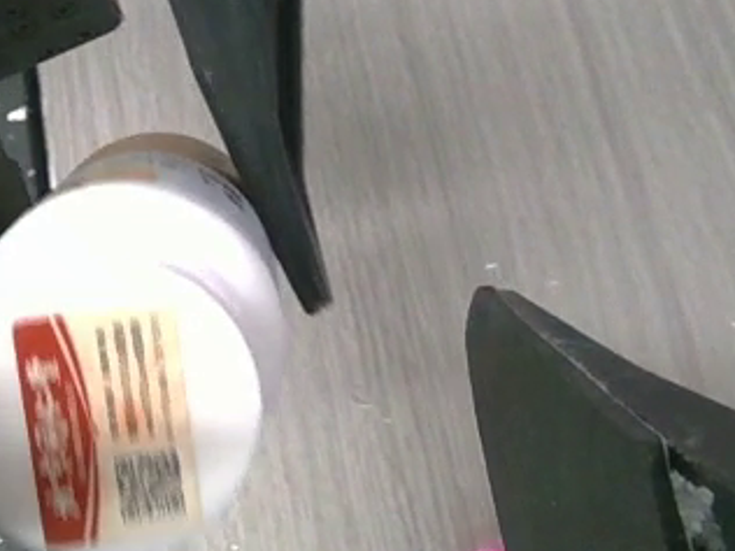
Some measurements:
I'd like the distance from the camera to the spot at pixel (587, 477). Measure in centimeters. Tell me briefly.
It's about 10.6 cm away.
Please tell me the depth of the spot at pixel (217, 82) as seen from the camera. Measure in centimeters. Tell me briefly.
17.9 cm, roughly.
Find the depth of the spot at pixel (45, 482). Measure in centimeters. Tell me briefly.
The depth is 13.0 cm.
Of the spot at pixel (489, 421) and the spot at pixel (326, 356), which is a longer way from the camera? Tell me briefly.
The spot at pixel (326, 356) sits farther back.
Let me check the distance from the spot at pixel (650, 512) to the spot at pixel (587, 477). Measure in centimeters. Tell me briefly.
It comes to 1.5 cm.
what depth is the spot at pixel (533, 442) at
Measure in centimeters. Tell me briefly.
Estimated at 12.2 cm.
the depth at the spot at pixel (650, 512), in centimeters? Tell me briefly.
Around 9.1 cm.
